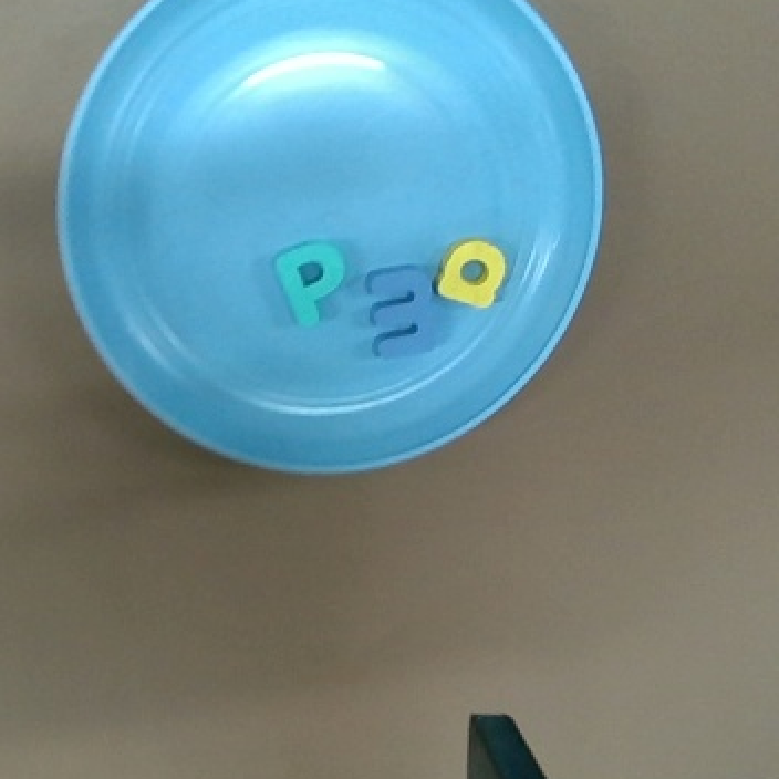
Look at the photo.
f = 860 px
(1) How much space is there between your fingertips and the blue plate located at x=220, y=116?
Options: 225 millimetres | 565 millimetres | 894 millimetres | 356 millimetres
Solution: 225 millimetres
